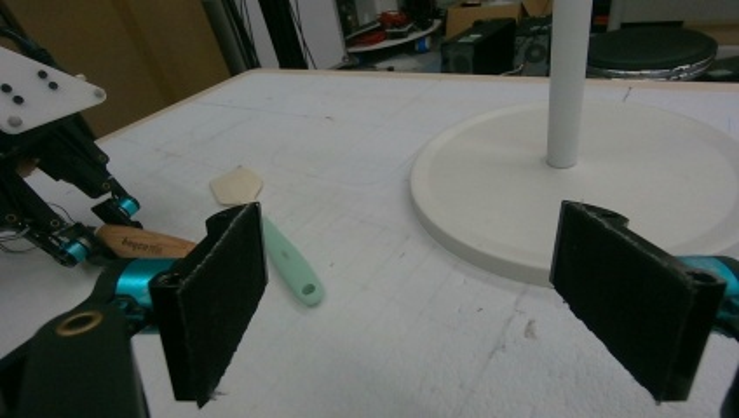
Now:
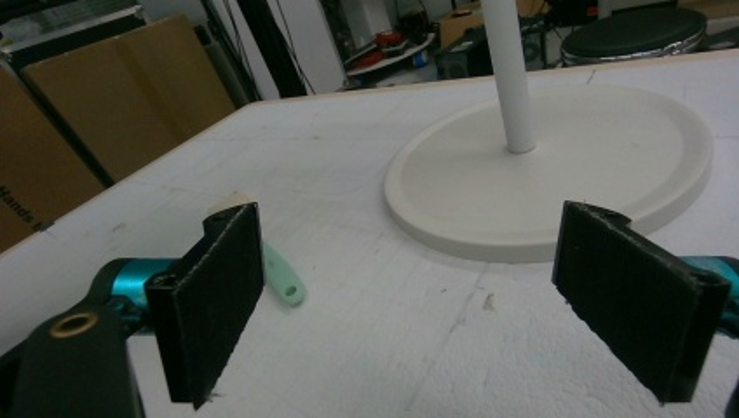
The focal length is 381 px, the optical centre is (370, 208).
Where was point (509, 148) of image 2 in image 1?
[548, 161]
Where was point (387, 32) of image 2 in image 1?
[393, 12]
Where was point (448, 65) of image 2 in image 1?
[454, 55]
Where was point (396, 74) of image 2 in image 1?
[396, 56]
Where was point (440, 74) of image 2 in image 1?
[444, 63]
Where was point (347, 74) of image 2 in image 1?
[348, 50]
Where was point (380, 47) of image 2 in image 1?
[384, 27]
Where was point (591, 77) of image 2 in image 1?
[628, 94]
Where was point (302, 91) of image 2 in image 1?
[303, 63]
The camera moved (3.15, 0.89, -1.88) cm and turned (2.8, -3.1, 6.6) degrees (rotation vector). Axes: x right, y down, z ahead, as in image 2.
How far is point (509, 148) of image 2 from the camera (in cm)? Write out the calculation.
In image 1: (548, 161)
Lens distortion: small
Corrected for the turn = (548, 161) rotated by (-2.8, 3.1, -6.6) degrees = (567, 157)
Parallax in x = 567 − 509 = 58 px
Pixels from centre = 567 − 370 = 197 px
Depth = (focal length × move right − pixels from centre × move ahead) ÷ parallax = (381 × 3.15 − 197 × (-1.88)) ÷ 58 = (1200.15 − (-370.36)) ÷ 58 = 1570.51 ÷ 58 = 27.1 cm
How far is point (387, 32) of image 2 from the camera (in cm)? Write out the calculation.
In image 1: (393, 12)
Lens distortion: small
Corrected for the turn = (393, 12) rotated by (-2.8, 3.1, -6.6) degrees = (392, 32)
Parallax in x = 392 − 387 = 5 px, too small to triangulate
Depth by eye ≈ 294.9 cm
